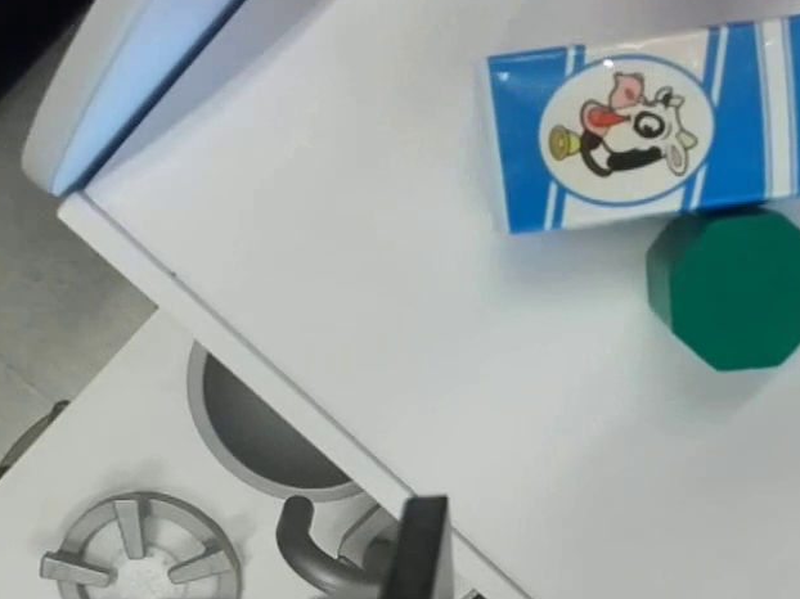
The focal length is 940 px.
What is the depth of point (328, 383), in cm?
27.1
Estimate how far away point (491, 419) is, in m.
0.276
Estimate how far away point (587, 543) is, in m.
0.289
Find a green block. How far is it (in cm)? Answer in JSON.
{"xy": [732, 262], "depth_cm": 22.4}
